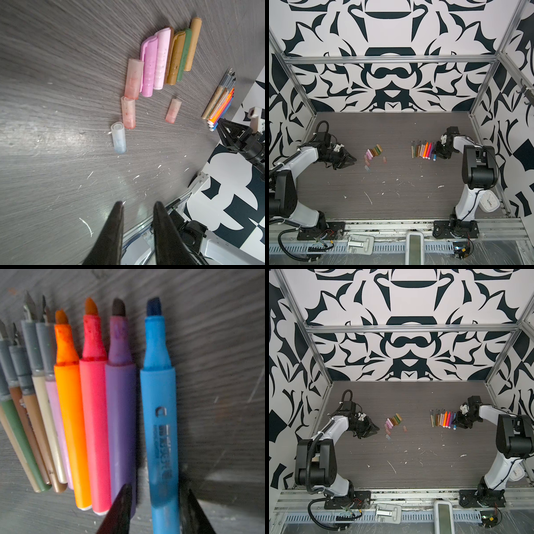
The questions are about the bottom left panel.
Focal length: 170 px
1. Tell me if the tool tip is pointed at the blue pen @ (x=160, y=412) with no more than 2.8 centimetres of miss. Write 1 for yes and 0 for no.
0
